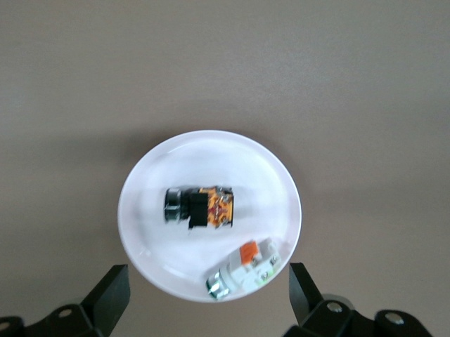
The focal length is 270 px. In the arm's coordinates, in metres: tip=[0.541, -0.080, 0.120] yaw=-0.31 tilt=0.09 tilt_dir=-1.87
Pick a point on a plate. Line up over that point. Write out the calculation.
Plate: at (177, 256)
Where the gripper would land: (214, 210)
Gap right in the image ≈ -0.042 m
Gap up in the image ≈ -0.062 m
Image right, in the arm's axes = (cos(yaw), sin(yaw)) = (cos(-0.31), sin(-0.31)) = (0.952, -0.305)
Image up, in the arm's axes = (-sin(yaw), cos(yaw)) = (0.305, 0.952)
Move = gap right × image right + gap up × image up = -0.042 × (0.952, -0.305) + (-0.062) × (0.305, 0.952) = (-0.059, -0.046) m
Goal = tip + move = (0.541, -0.080) + (-0.059, -0.046) = (0.482, -0.126) m
Length of the move = √((-0.059)² + (-0.046)²) = 0.075 m
Lined up before the move (within 0.02 m)? 0.075 ≥ 0.02, so no
